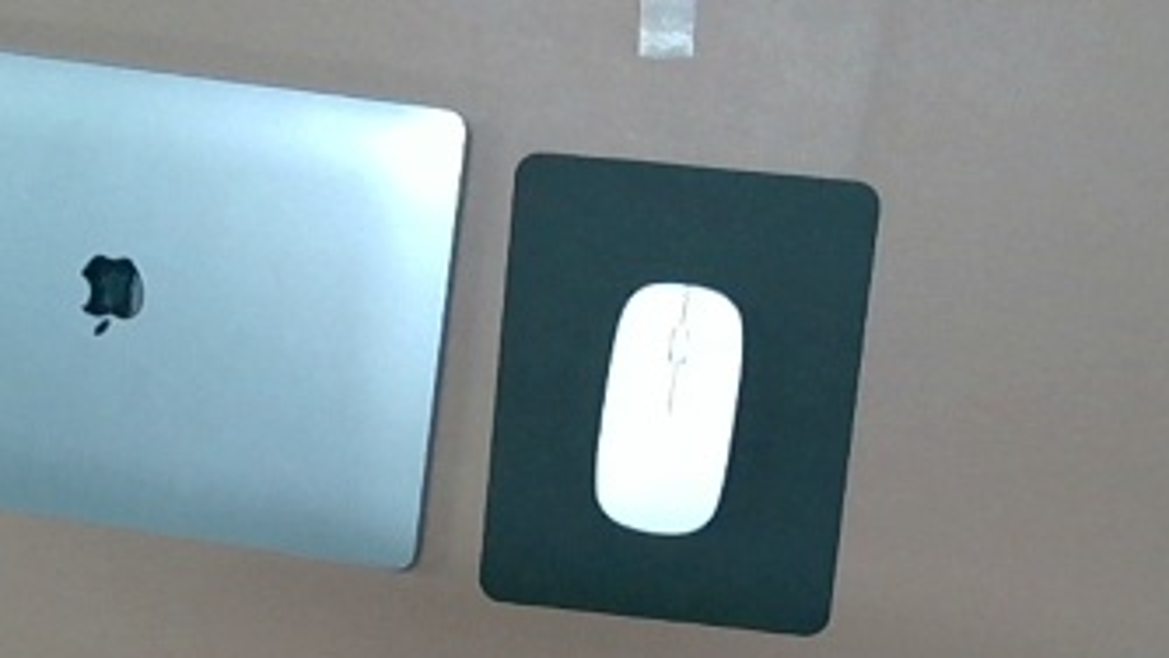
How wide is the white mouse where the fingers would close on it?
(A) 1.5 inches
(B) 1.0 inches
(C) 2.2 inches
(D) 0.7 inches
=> (C)
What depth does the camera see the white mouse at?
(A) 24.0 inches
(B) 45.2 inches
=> (A)
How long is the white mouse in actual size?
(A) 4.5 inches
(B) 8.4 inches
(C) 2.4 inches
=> (A)
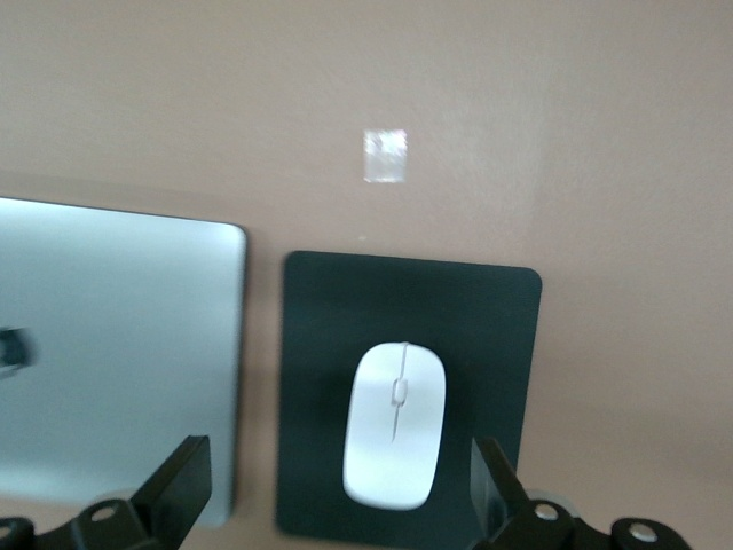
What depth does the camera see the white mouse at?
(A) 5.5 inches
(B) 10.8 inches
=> (B)
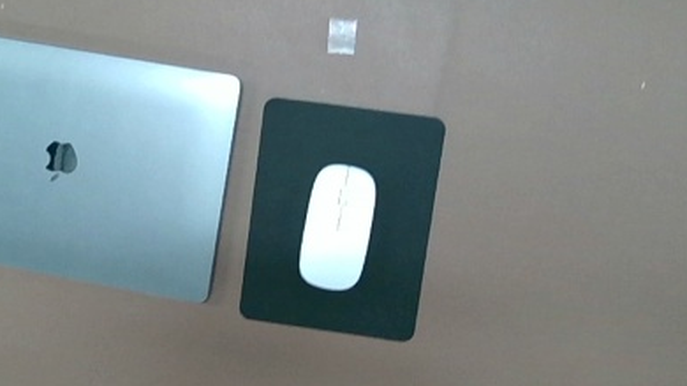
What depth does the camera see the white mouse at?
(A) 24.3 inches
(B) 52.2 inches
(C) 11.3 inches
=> (A)
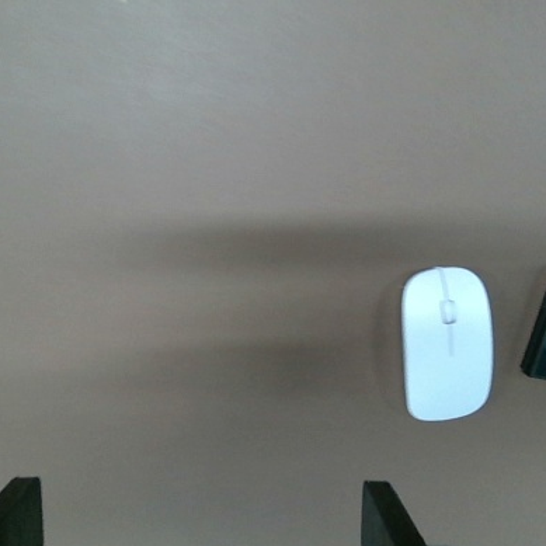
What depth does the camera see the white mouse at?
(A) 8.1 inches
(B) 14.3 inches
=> (B)
